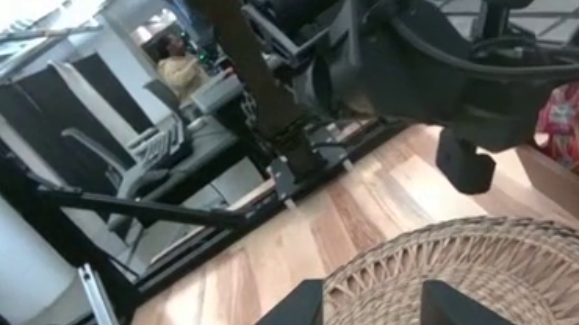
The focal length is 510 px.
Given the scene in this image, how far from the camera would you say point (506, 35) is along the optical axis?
35.0 cm

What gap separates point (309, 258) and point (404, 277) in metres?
0.17

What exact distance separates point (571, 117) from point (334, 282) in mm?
272

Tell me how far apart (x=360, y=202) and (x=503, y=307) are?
0.997 feet

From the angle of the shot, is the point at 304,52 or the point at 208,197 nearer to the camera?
the point at 304,52

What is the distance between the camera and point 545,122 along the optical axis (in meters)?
0.43

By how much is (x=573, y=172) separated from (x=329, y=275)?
10.50 inches

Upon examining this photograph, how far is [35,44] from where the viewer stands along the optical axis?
13.682ft

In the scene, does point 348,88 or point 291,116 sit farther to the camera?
point 291,116

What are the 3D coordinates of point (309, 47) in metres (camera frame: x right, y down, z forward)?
(0.013, -0.072, 0.330)

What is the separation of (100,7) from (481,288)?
14.638 feet

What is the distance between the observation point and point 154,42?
4.41 meters

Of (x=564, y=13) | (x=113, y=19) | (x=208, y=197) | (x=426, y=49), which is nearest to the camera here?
(x=426, y=49)

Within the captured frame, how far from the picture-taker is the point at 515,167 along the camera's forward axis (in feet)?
1.66

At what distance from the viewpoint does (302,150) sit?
774mm

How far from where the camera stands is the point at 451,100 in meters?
0.30

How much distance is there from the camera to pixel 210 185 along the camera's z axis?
115.2 cm

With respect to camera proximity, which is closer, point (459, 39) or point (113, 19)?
point (459, 39)

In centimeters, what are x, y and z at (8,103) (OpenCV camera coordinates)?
(-174.7, -35.8, 333.0)

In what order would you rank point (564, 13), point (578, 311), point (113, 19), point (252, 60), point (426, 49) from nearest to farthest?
point (426, 49)
point (578, 311)
point (252, 60)
point (564, 13)
point (113, 19)

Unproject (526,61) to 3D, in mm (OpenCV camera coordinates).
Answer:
(155, -66, 328)

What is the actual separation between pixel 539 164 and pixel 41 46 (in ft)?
14.54

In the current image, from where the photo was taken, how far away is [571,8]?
3.00m
